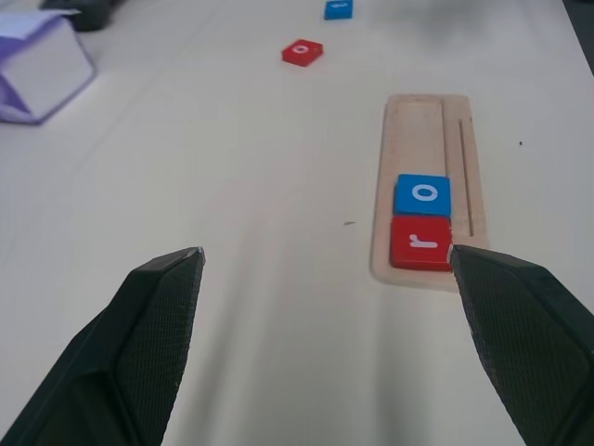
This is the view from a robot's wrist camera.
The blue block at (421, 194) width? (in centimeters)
Approximately 3.0 cm.
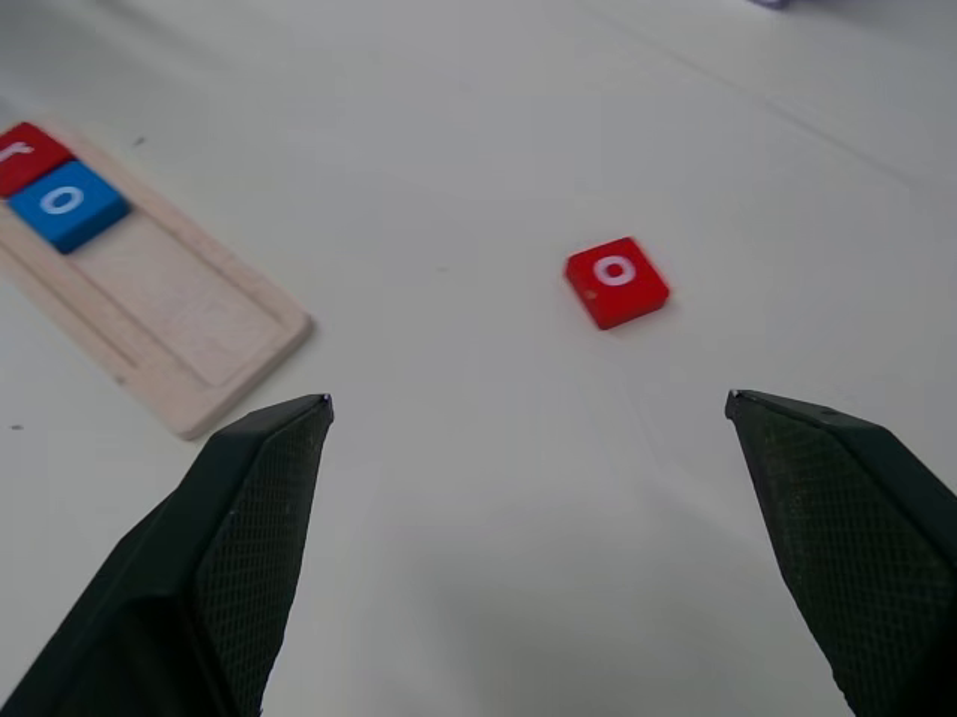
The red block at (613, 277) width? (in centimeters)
Approximately 3.2 cm.
